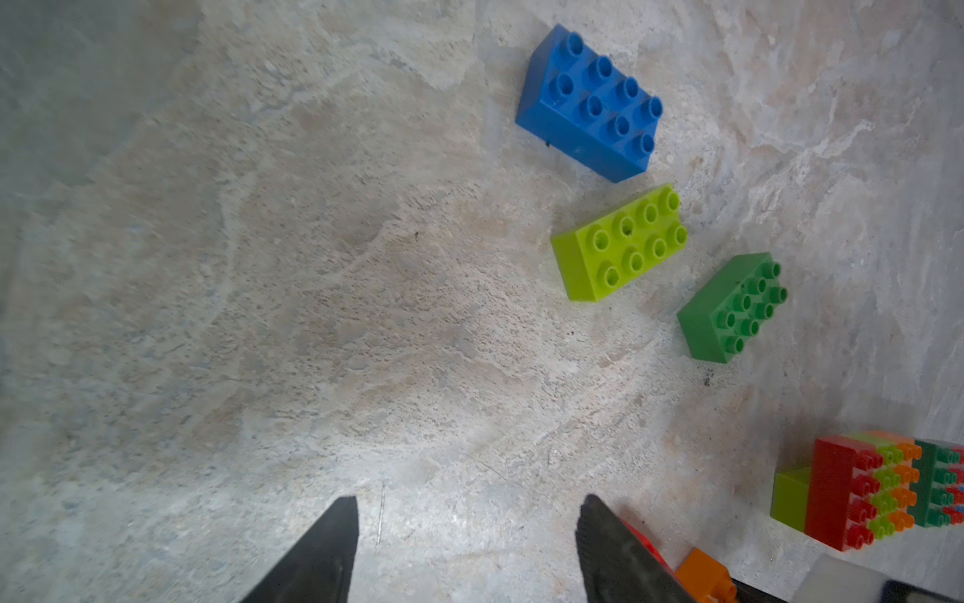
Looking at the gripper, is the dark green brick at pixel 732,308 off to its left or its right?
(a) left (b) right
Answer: b
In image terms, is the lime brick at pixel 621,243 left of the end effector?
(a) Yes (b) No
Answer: b
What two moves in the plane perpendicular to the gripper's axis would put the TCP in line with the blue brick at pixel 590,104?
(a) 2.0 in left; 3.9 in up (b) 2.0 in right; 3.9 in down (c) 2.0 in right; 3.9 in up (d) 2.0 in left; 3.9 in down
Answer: c
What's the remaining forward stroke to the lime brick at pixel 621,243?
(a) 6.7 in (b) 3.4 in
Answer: b
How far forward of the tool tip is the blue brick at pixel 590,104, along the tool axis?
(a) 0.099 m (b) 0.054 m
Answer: a
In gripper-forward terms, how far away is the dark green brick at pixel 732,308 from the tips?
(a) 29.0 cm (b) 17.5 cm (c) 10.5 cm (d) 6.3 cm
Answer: c
